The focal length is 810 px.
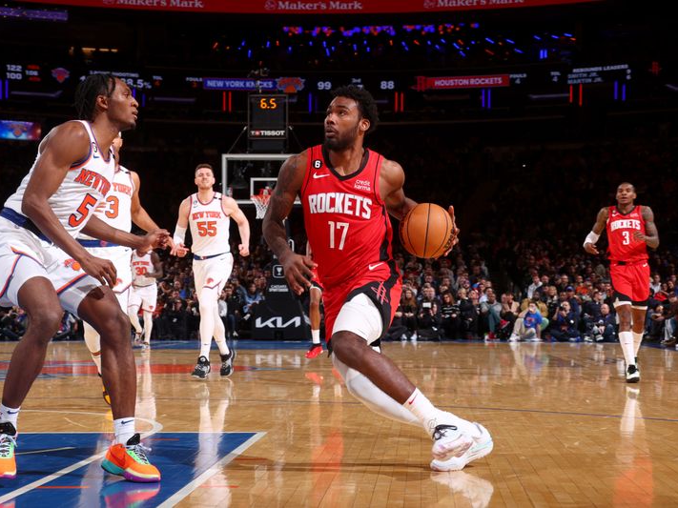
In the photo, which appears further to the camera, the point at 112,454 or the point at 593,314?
the point at 593,314

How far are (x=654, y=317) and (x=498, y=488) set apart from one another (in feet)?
48.2

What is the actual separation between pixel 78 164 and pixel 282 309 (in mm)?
13507

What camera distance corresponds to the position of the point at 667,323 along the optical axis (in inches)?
650

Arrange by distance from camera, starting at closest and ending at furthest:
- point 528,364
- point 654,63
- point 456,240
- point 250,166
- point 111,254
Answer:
point 456,240 < point 111,254 < point 528,364 < point 250,166 < point 654,63

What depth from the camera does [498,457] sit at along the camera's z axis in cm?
458

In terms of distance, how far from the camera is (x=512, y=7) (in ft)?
87.3

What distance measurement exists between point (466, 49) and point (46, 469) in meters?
30.6

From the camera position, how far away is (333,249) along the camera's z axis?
4.67 meters

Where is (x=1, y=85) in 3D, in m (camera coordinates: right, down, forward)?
(-12.37, -6.18, 29.58)

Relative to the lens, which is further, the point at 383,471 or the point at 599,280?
the point at 599,280

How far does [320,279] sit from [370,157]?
2.55 feet

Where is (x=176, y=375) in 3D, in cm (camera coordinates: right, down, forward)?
(-189, 141, 941)

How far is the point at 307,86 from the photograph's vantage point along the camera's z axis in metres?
30.8

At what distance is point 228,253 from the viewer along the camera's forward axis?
9450mm

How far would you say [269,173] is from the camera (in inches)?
687

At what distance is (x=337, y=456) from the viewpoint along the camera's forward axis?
461 centimetres

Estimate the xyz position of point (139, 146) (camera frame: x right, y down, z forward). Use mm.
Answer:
(-8023, -4338, 32555)

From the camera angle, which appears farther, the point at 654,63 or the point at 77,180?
the point at 654,63

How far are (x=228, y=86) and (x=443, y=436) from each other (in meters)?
27.9

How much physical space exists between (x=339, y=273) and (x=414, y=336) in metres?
14.0

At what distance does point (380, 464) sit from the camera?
439 centimetres

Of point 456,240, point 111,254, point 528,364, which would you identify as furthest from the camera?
point 528,364
